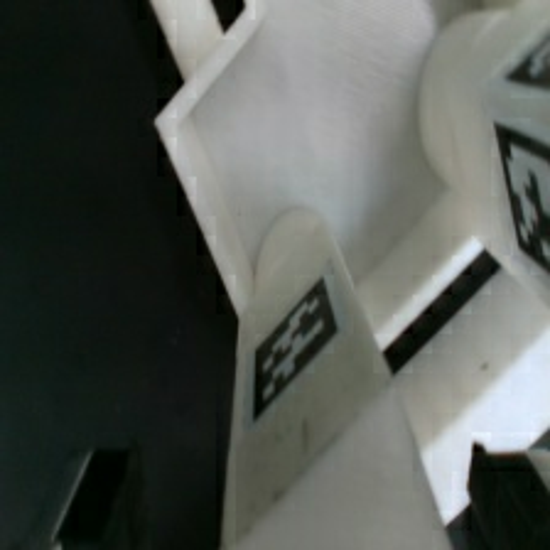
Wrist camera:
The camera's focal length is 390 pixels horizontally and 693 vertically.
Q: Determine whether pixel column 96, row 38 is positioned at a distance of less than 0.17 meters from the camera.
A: yes
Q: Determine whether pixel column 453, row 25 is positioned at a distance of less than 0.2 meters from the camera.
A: yes
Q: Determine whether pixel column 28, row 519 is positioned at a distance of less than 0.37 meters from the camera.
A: yes
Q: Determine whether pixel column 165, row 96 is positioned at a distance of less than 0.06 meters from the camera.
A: no
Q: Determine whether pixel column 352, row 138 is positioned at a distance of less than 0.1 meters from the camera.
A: no
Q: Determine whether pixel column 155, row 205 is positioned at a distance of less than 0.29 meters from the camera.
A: yes
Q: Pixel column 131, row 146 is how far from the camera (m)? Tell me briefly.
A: Approximately 0.136 meters.
